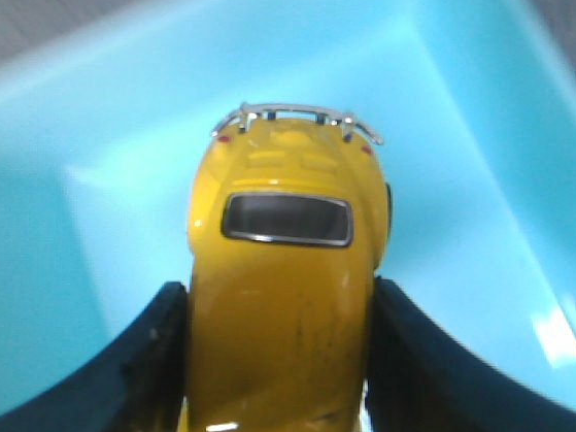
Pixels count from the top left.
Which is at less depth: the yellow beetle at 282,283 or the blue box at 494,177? yellow beetle
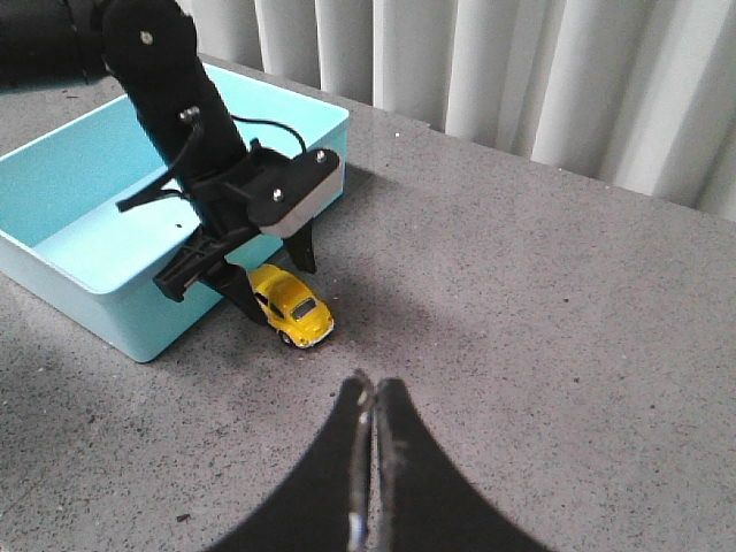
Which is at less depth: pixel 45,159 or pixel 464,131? pixel 45,159
